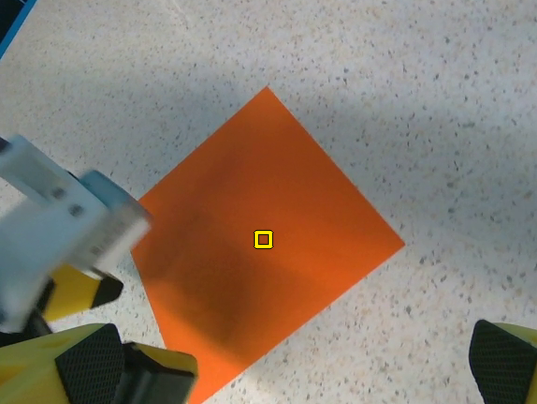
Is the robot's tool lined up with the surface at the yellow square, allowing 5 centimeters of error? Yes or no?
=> No.
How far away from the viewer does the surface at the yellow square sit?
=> 28.0 centimeters.
